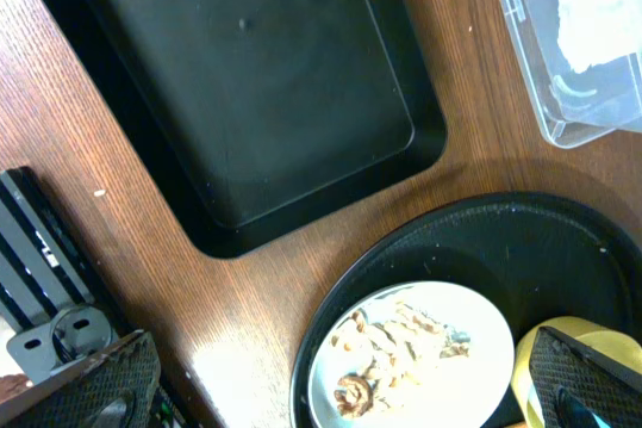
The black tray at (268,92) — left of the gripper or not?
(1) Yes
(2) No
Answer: 1
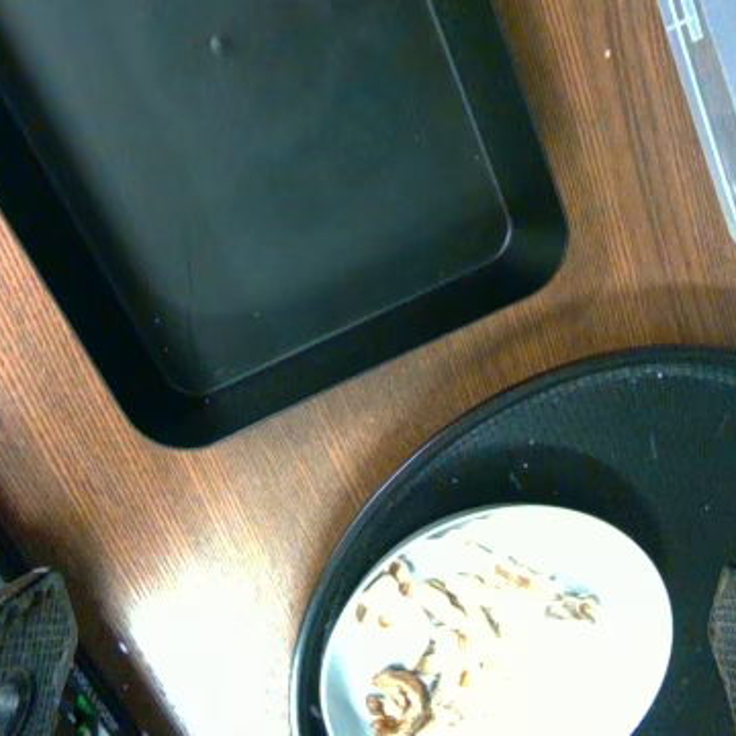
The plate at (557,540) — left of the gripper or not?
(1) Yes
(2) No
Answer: 2
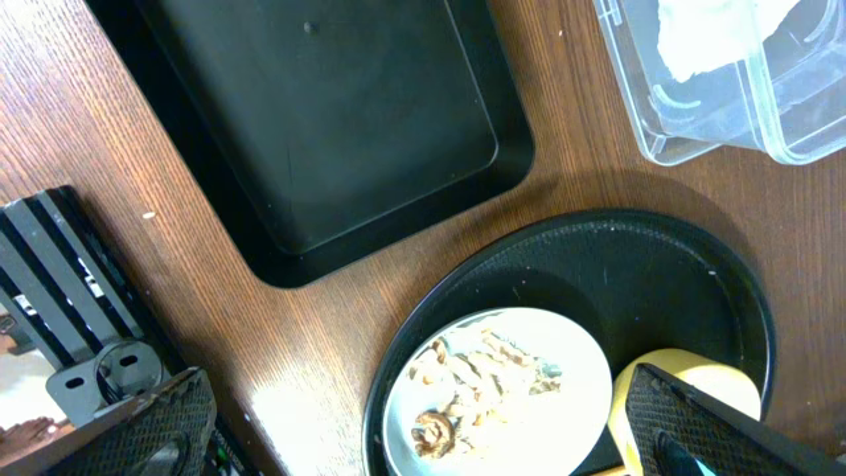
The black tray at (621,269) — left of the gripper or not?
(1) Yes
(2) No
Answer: 2
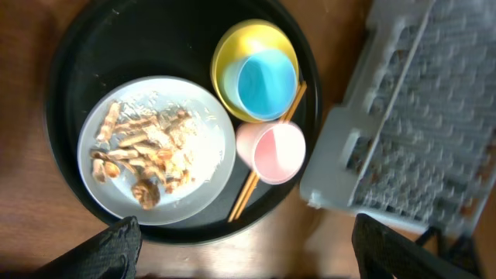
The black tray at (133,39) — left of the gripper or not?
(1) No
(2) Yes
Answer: 2
